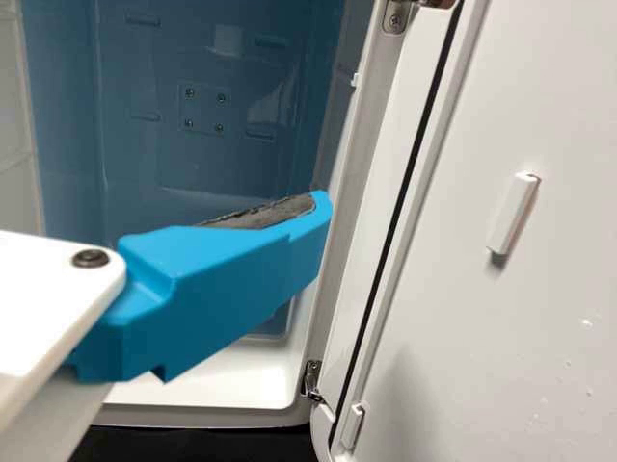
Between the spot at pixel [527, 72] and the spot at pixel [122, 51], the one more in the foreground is the spot at pixel [527, 72].
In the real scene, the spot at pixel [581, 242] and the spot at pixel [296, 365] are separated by 24 cm, point to point.
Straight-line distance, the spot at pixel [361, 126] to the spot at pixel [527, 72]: 9 cm.
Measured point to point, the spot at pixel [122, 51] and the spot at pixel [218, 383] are 31 cm apart.
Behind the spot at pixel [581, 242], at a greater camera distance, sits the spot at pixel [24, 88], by 13 cm.
